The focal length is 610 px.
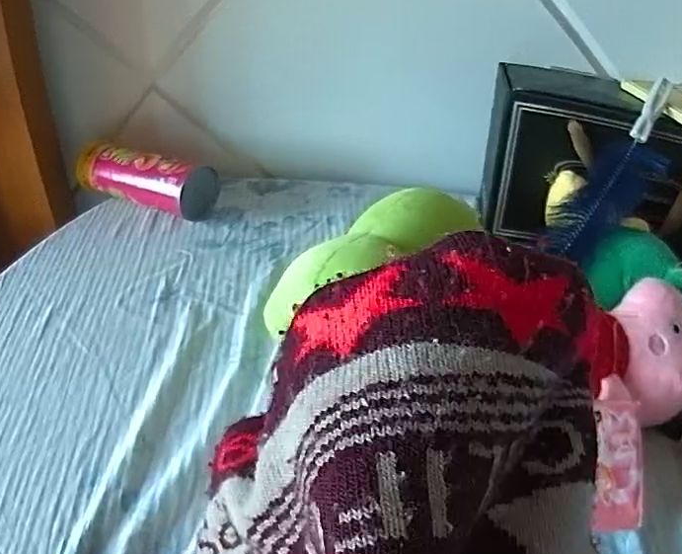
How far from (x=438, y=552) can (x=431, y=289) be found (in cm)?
5.3

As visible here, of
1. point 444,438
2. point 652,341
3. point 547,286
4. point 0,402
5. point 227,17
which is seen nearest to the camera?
point 444,438

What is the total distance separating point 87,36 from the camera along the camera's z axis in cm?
71.8

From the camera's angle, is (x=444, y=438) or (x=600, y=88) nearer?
(x=444, y=438)

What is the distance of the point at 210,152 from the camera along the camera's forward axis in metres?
0.81

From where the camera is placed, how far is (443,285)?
0.12 meters

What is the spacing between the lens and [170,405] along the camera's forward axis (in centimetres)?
48.2

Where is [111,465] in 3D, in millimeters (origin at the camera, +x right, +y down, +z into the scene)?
(-182, 138, 434)

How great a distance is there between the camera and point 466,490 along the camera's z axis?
10.3 centimetres

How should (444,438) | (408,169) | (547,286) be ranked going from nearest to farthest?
(444,438), (547,286), (408,169)

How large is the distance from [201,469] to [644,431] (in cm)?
36.1

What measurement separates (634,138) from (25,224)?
0.76 meters

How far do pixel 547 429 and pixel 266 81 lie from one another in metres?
0.68

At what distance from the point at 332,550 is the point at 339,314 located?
0.05 meters

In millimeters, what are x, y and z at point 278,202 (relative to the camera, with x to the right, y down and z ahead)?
(-75, -92, 742)

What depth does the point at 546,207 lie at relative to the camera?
63.4cm

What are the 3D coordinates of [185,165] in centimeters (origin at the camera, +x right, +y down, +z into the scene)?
(-18.0, -13.6, 69.0)

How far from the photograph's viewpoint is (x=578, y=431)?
145mm

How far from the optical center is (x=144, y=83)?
29.74 inches

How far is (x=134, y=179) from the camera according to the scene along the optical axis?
71.0 centimetres

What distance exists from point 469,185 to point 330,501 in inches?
28.11

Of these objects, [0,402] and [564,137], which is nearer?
[0,402]

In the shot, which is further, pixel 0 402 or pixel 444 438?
pixel 0 402
